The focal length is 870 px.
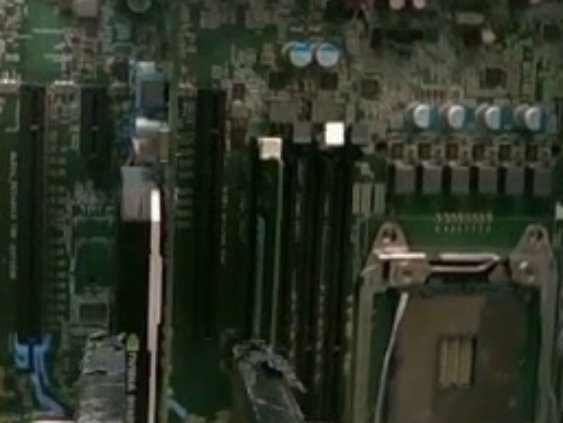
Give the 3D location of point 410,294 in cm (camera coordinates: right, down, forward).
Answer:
(4.6, 3.0, 33.4)

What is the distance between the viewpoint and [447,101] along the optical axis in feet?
1.062

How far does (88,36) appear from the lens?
28.9 centimetres

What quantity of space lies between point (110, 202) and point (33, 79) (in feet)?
0.167

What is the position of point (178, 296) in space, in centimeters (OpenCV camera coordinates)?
(-3.7, 3.0, 31.3)

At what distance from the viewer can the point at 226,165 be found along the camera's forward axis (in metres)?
0.309

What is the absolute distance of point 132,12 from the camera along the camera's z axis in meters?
0.291

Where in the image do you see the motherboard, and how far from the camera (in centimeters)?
(428, 77), 32.0 centimeters

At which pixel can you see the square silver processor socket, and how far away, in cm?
(452,327), 34.1 cm

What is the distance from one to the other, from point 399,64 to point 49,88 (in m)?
0.126

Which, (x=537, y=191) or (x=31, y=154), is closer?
(x=31, y=154)

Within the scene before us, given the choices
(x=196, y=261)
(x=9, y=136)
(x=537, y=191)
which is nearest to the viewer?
(x=9, y=136)

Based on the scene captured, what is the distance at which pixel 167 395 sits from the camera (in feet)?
1.050

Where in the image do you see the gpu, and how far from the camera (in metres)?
(147, 340), 0.240 metres

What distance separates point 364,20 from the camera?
0.310m

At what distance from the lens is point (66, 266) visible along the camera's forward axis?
304 millimetres

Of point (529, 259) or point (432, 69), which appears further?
point (529, 259)

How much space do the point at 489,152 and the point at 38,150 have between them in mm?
164

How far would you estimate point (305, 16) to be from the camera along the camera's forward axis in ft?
1.002

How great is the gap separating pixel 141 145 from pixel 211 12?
0.077 meters
